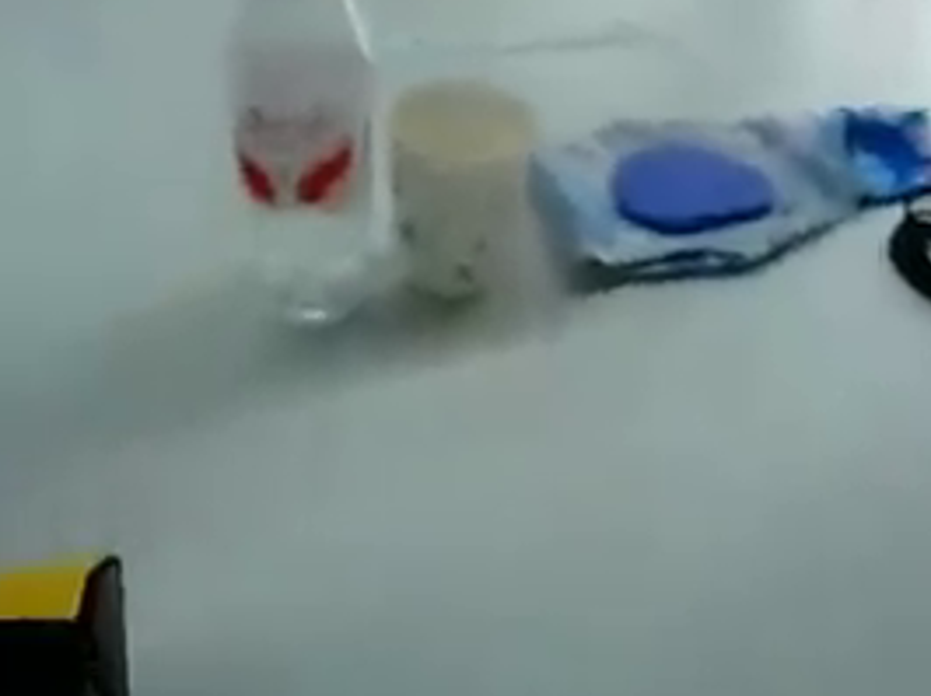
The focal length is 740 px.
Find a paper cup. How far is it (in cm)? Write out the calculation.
Pixel: (460, 138)
Edges: (462, 82), (462, 299)
Size in pixels = 299 - 82 = 217 px
Actual size ~ 9.9 cm
Depth = focal length * actual size / size in pixels = 740 * 9.9 / 217 = 33.8 cm
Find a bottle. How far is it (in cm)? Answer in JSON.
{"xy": [306, 85], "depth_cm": 25.1}
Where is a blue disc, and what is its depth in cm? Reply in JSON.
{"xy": [670, 187], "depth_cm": 42.0}
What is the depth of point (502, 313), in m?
0.34
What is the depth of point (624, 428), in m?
0.29
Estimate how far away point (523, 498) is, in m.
0.26
